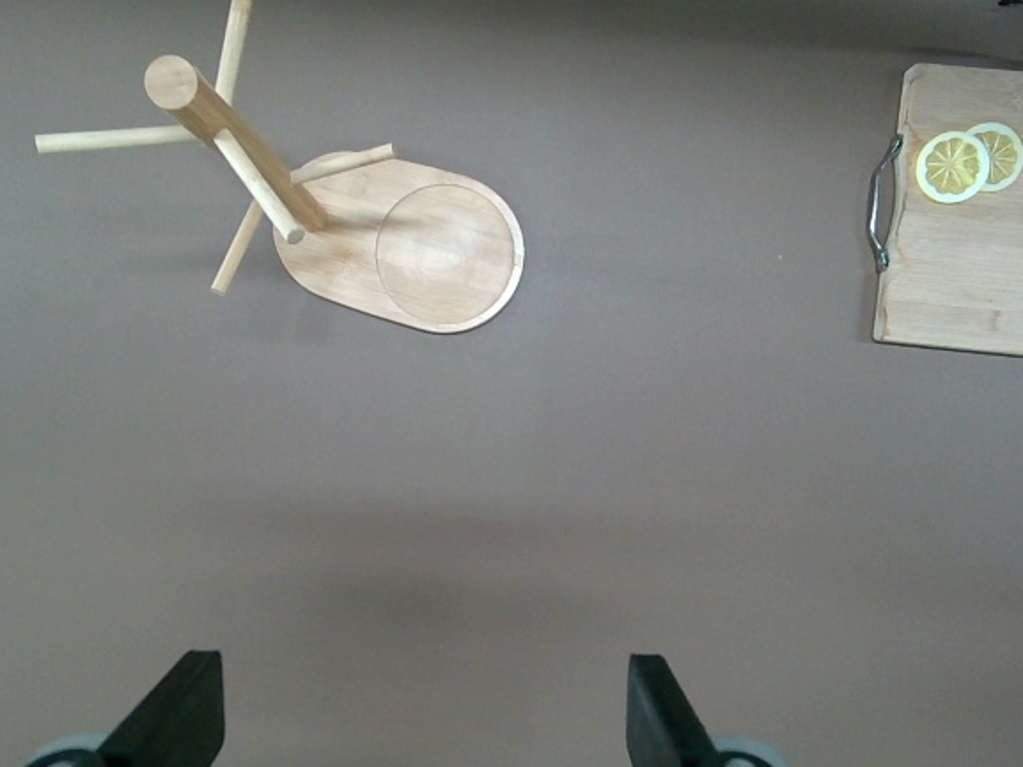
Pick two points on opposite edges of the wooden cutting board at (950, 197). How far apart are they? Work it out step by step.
True size ≈ 23.9 cm
Endpoints: (950, 66), (950, 349)
Size in the image = 349 − 66 = 283 px
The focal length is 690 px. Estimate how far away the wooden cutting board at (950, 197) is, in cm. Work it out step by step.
Depth = focal length × true size / size in the image = 690 × 23.9 / 283 = 58.3 cm
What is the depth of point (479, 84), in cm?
59.3
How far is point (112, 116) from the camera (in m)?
0.59
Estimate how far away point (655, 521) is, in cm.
61.7
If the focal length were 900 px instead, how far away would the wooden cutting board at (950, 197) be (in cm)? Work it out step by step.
Depth = focal length × true size / size in the image = 900 × 23.9 / 283 = 76.0 cm
